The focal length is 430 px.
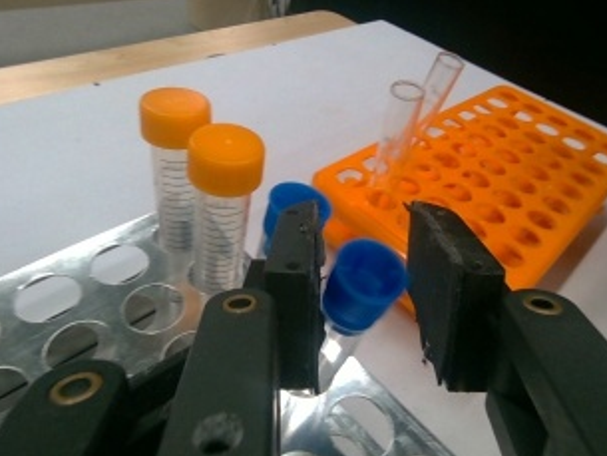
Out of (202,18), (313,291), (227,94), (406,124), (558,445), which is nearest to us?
(558,445)

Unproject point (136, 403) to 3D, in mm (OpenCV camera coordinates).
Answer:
(-25, 26, 65)

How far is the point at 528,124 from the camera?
1.066 feet

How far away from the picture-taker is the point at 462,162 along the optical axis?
0.273 meters

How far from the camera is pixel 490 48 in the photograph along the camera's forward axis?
1079mm

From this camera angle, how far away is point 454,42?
115.5 centimetres

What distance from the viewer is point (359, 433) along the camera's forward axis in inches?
4.74

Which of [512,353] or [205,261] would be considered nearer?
[512,353]

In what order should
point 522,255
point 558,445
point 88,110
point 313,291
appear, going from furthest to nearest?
point 88,110 → point 522,255 → point 313,291 → point 558,445

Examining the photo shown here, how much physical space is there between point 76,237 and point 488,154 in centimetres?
26.1

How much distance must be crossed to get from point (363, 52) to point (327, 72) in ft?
0.267

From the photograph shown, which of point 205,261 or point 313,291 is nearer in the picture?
point 313,291

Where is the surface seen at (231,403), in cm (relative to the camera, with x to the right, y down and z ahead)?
(-0.9, 2.1, 5.3)

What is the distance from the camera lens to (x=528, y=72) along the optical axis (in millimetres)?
1023

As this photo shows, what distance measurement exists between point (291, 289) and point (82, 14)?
210.3cm

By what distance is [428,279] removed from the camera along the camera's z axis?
92 mm

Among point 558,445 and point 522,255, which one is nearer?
point 558,445

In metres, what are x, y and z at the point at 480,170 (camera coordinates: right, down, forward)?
(0.113, -0.037, 0.270)

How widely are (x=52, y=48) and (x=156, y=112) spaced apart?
2011 millimetres

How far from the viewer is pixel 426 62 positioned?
0.505 metres

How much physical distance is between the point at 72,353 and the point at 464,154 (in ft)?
0.850

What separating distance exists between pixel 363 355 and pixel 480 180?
0.438 ft

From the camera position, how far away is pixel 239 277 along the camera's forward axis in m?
0.151
